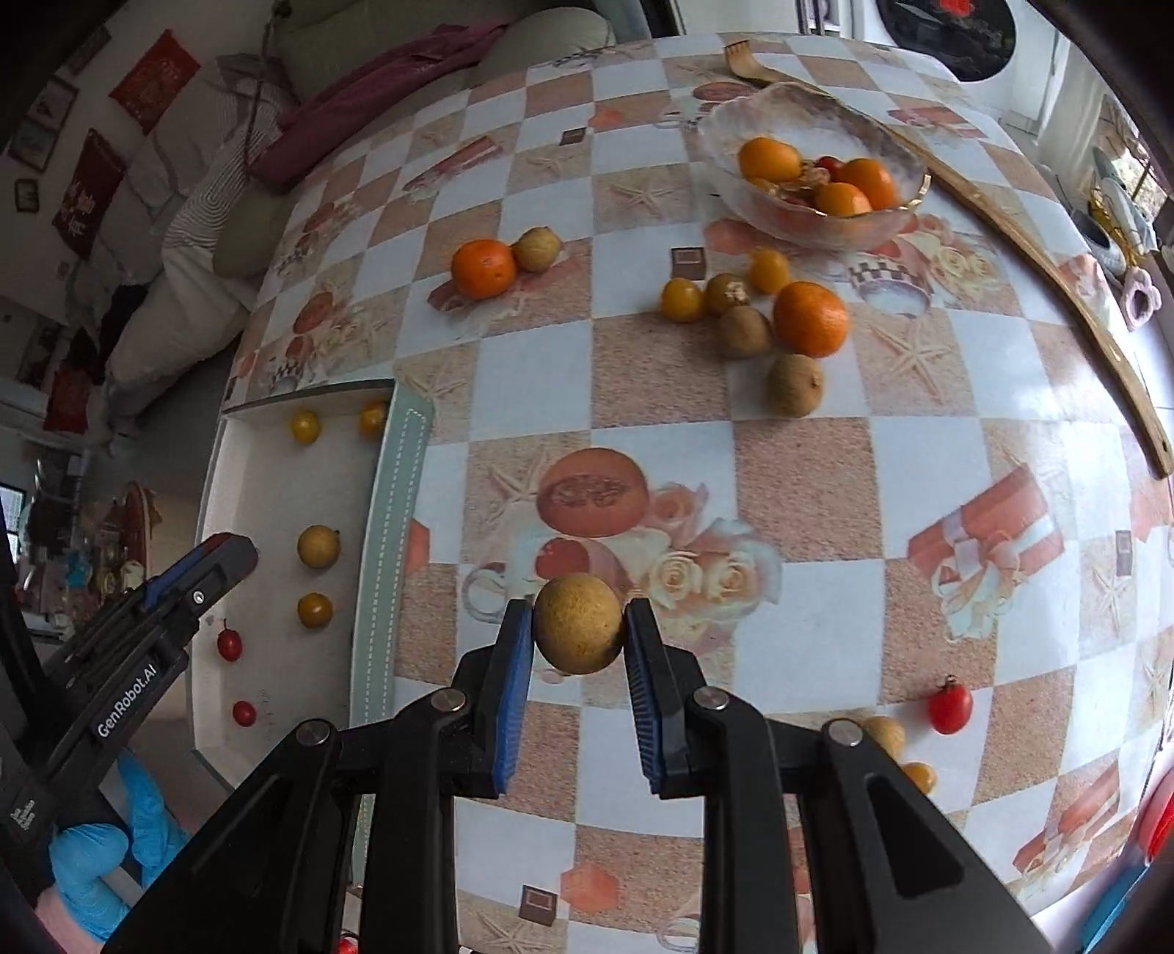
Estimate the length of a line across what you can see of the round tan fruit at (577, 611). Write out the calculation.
True size: about 2.6 cm
Edge pixels: (577, 573), (579, 674)
Size in the image = sqrt((579 - 577)^2 + (674 - 573)^2) = 101 px
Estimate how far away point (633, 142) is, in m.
0.248
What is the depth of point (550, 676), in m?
0.195
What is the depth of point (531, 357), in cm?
23.2
